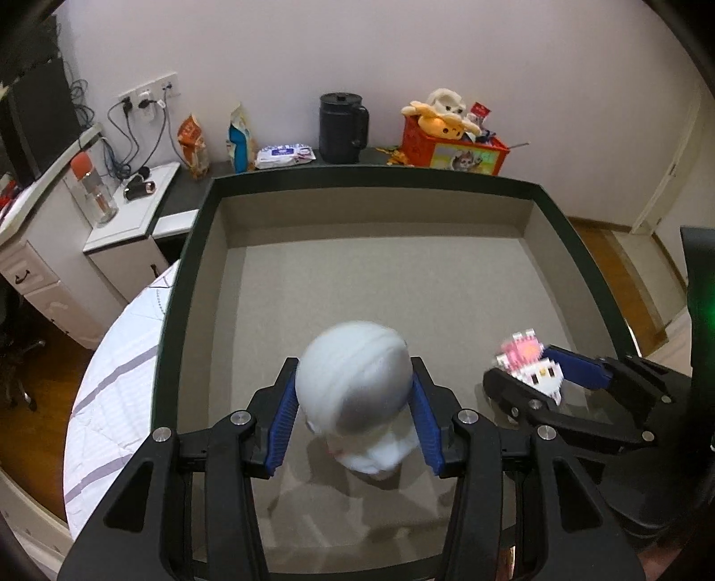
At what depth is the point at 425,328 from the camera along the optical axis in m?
0.174

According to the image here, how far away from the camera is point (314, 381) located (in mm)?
92

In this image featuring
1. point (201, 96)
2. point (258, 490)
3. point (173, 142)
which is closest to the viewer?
point (258, 490)

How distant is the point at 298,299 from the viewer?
180 millimetres

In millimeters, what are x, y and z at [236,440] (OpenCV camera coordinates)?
(-32, 41, 65)

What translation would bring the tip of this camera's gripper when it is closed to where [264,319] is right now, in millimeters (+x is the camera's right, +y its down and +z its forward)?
(-55, -18, 40)

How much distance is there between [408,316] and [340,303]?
45 millimetres

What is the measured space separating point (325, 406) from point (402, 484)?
0.081 m

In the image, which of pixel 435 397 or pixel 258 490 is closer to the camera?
pixel 435 397

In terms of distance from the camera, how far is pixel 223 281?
0.600 ft

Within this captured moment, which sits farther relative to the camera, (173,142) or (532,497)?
(173,142)

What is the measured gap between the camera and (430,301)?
186 millimetres

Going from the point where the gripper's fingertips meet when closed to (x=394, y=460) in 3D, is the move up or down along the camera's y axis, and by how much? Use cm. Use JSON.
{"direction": "down", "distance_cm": 3.6}

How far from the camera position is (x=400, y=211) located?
0.209m

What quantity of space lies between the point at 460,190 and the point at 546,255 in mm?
99

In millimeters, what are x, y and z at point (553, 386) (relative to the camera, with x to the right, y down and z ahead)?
(120, 55, 125)

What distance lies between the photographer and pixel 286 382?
97mm

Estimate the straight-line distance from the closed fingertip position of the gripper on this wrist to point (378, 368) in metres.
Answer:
0.042

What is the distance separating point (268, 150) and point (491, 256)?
857 millimetres

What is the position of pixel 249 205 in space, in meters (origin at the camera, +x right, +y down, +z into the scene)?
(-0.076, -0.066, 0.188)

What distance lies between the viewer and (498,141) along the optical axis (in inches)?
29.69

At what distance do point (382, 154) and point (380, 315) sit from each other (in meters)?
0.885

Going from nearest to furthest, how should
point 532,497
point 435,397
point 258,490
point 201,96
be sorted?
point 532,497 < point 435,397 < point 258,490 < point 201,96

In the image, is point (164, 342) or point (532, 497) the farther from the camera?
point (164, 342)

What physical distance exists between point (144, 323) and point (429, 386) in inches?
7.78

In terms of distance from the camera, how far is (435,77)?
707 mm

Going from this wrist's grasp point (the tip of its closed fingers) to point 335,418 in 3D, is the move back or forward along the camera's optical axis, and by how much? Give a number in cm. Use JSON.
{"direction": "back", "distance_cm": 4.3}
